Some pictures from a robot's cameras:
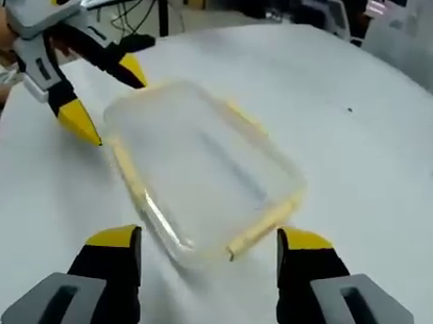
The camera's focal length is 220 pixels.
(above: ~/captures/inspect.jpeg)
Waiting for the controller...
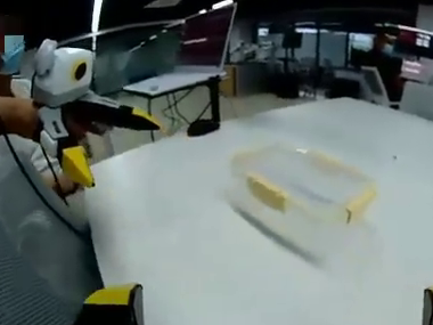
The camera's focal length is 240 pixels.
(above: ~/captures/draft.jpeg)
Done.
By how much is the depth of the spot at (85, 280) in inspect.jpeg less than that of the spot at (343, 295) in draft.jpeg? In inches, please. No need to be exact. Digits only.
5
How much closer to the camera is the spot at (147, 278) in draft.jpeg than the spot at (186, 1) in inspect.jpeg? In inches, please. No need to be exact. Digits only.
147
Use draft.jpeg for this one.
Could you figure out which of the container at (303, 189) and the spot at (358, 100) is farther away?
spot at (358, 100)
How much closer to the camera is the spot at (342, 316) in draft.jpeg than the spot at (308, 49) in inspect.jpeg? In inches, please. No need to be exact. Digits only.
15
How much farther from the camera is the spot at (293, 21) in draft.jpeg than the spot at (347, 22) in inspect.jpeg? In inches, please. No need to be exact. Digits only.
104
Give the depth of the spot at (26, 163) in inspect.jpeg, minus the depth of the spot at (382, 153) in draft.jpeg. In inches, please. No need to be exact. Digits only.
-9
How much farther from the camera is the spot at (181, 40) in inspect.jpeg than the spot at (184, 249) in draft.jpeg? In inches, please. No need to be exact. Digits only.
9
